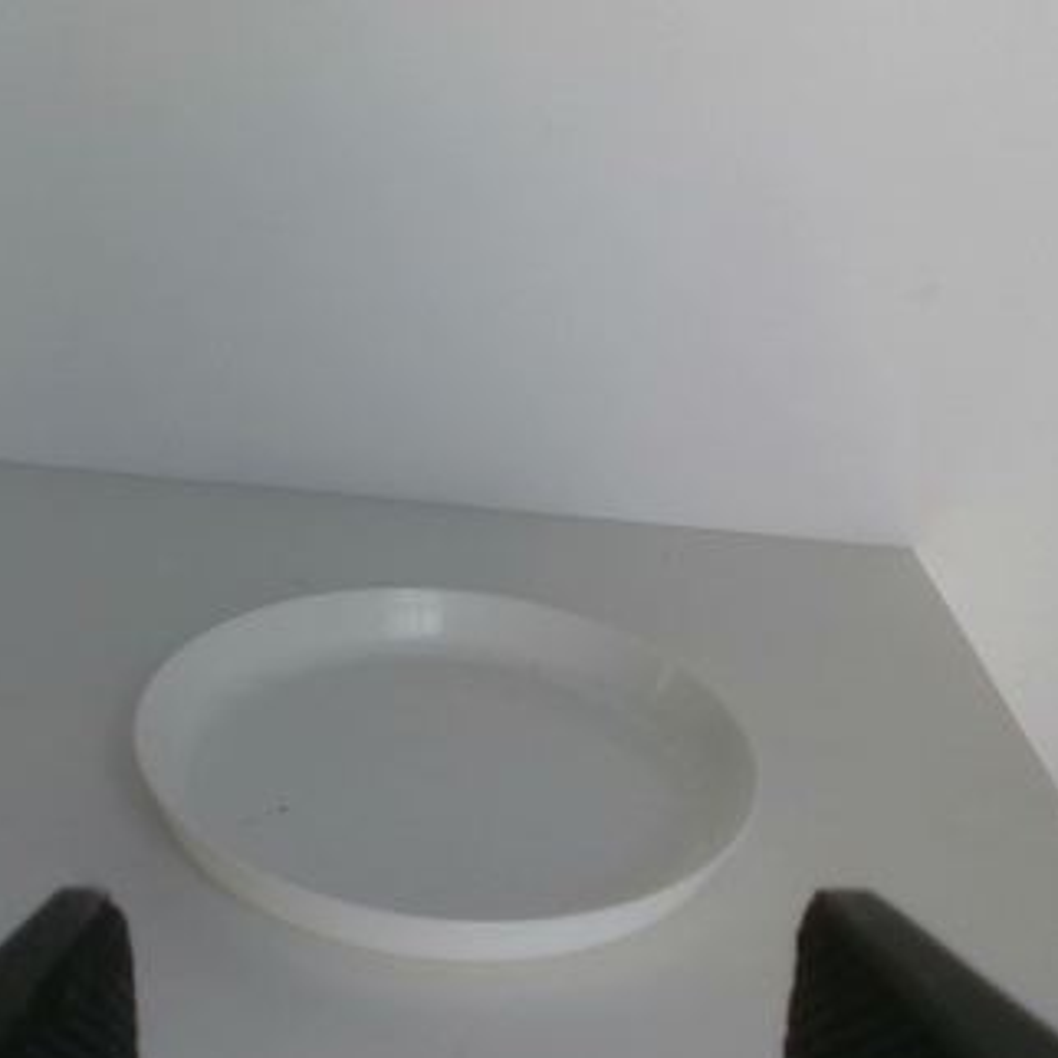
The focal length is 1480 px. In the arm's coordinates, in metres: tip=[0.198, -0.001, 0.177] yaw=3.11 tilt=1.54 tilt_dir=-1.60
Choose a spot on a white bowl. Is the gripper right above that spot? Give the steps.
White bowl: at (445, 763)
Spot straight below the gripper: below the image
Gap right in the image ≈ 0.015 m
Gap up in the image ≈ 0.312 m
Image right, in the arm's axes = (cos(yaw), sin(yaw)) = (cos(3.11), sin(3.11)) = (-1.000, 0.032)
Image up, in the arm's axes = (-sin(yaw), cos(yaw)) = (-0.032, -1.000)
Move = gap right × image right + gap up × image up = 0.015 × (-1.000, 0.032) + 0.312 × (-0.032, -1.000) = (-0.025, -0.312) m
Target = tip + move = (0.198, -0.001) + (-0.025, -0.312) = (0.173, -0.313) m
Distance to move = √((-0.025)² + (-0.312)²) = 0.313 m
Lined up (within 0.02 m)? 0.313 ≥ 0.02, so no
